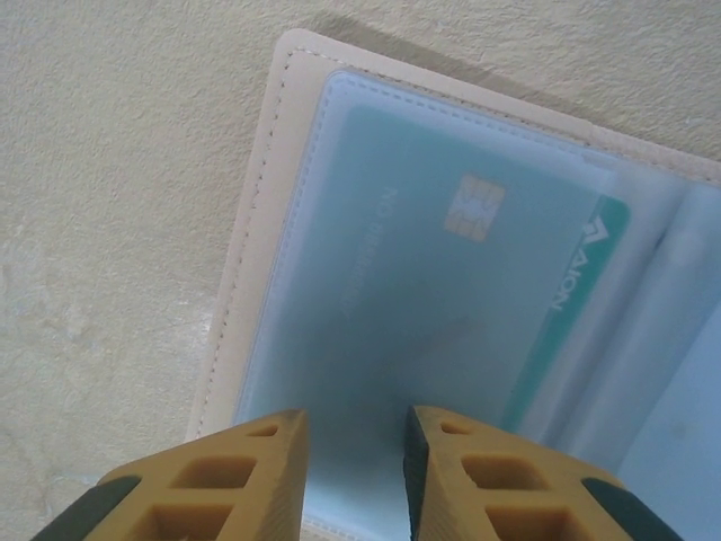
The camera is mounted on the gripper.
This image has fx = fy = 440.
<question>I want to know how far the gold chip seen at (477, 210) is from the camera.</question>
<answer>around 86 millimeters</answer>
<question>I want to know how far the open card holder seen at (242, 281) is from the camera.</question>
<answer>around 101 millimeters</answer>
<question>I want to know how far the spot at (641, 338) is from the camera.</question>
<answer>around 85 millimeters</answer>
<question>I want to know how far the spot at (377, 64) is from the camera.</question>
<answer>around 87 millimeters</answer>
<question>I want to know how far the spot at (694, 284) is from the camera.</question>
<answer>around 81 millimeters</answer>
